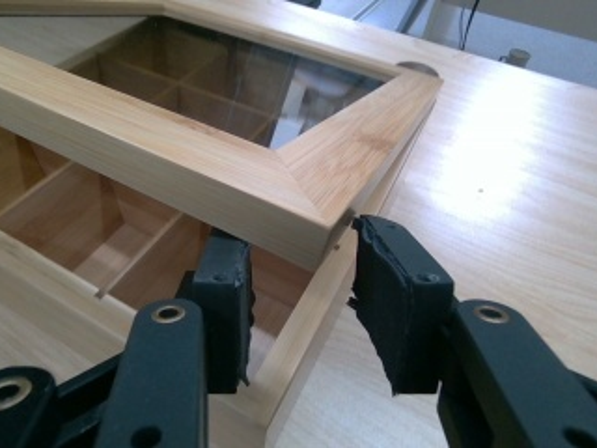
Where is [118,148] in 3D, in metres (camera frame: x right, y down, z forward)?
(-0.042, -0.018, 0.092)

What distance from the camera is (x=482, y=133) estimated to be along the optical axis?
0.379 m

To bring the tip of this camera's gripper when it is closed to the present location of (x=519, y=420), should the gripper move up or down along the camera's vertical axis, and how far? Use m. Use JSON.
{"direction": "down", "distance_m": 0.016}

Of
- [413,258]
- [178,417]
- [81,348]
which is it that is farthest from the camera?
[81,348]

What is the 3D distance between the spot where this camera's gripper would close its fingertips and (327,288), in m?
0.056

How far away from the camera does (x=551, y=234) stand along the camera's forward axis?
0.302 m

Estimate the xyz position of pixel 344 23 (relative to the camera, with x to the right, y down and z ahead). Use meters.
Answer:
(0.057, -0.253, 0.515)

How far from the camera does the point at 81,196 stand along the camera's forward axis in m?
0.214

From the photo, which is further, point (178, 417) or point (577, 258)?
point (577, 258)

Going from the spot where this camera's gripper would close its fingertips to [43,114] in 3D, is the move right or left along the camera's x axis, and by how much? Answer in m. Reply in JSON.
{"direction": "left", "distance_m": 0.065}

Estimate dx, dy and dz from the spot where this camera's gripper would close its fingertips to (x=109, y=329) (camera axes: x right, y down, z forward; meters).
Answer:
(-0.069, 0.031, 0.027)

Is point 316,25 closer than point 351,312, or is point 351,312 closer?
point 351,312

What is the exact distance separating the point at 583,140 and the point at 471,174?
0.133 m

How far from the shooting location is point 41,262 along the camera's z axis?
15.8cm

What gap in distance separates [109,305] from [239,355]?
3.78 inches

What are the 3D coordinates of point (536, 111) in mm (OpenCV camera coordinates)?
(233, -111, 413)

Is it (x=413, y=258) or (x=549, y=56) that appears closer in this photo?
(x=413, y=258)

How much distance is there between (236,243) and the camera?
3.40 inches

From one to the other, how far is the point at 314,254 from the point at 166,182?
0.038 meters

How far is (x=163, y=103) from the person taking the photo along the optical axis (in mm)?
246

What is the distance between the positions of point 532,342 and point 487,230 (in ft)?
0.843

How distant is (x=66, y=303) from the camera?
0.149m

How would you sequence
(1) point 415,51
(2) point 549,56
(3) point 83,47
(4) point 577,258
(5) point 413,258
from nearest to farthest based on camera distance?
(5) point 413,258 → (3) point 83,47 → (4) point 577,258 → (1) point 415,51 → (2) point 549,56

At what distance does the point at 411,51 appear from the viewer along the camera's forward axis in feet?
1.568

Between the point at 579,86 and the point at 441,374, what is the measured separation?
0.502 metres

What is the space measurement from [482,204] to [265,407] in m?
0.258

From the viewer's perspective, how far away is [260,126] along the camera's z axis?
9.44 inches
